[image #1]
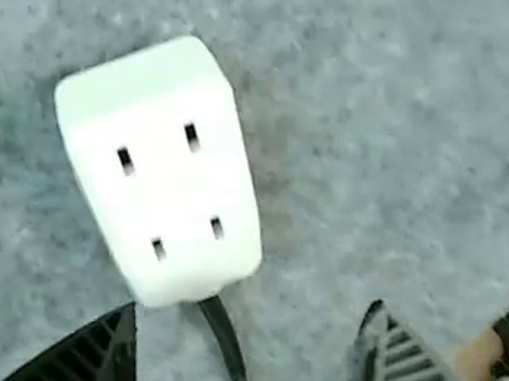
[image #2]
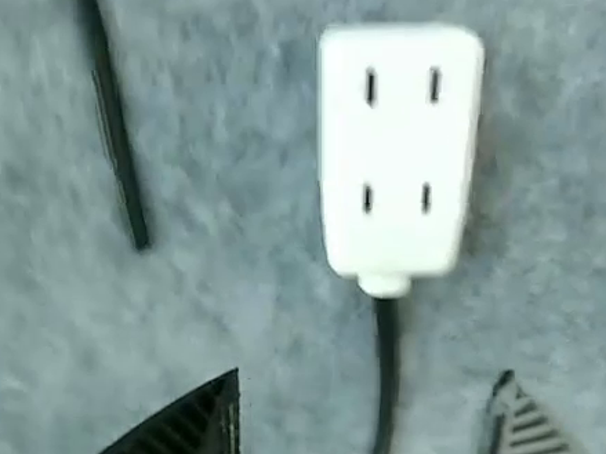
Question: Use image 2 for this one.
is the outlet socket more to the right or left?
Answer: Right

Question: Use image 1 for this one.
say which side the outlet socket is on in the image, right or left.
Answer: Left

